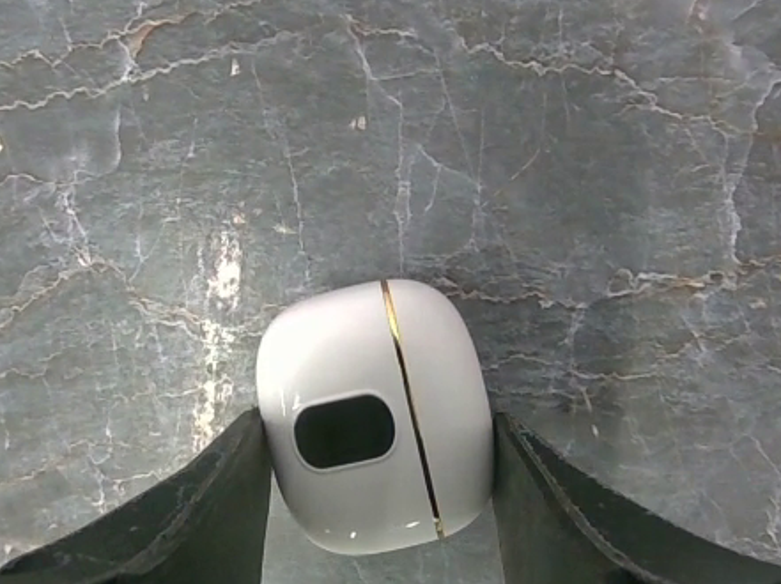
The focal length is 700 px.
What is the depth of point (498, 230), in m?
0.151
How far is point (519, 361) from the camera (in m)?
0.154
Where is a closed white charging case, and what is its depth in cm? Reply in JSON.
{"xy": [362, 356], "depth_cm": 13.0}
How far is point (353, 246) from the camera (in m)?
0.155
